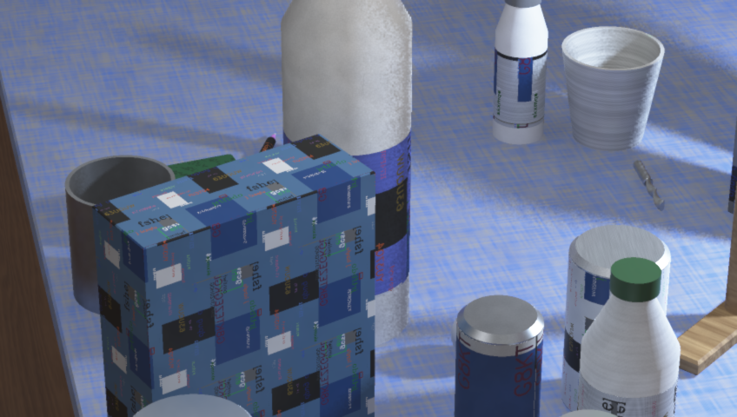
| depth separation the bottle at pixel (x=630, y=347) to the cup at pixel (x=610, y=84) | 0.5 metres |
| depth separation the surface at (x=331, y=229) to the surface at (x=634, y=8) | 0.7 metres |
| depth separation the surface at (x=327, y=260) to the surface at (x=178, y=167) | 0.3 metres |
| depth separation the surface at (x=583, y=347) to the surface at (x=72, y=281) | 0.3 metres |
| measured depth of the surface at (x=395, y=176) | 1.5 metres |
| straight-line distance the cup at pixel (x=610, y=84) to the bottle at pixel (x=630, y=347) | 0.5 metres |
